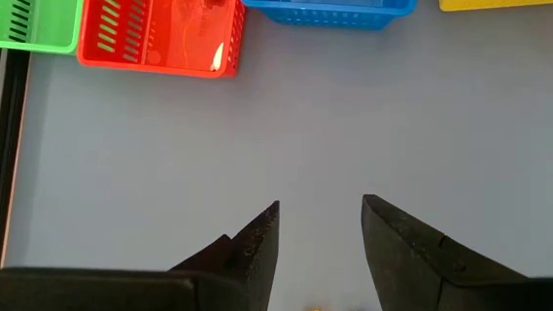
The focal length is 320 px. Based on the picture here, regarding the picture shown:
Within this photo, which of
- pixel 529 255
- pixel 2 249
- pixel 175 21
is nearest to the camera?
pixel 529 255

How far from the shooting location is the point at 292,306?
0.25 metres

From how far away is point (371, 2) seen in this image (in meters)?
0.25

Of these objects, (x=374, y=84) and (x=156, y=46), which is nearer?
(x=374, y=84)

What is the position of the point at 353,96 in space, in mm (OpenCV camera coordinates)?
(61, -47, 249)

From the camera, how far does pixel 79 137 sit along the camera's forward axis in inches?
11.40

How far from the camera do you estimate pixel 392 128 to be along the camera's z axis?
243mm

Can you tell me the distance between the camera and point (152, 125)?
0.28m

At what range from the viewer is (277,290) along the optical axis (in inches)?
10.04

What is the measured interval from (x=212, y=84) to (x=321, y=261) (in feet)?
0.57

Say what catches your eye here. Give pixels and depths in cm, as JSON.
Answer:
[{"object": "red basket", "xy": [156, 27], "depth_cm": 27.6}, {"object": "green basket", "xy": [19, 13], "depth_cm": 28.7}]

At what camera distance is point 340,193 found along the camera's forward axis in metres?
0.25

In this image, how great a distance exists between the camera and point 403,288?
73mm

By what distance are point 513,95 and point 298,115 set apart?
16.2 cm

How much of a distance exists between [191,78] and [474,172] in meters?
0.24

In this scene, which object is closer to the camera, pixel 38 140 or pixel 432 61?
pixel 432 61

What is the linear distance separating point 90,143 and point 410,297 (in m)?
0.30

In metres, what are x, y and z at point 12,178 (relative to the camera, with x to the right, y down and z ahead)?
(-0.249, 0.022, 0.300)
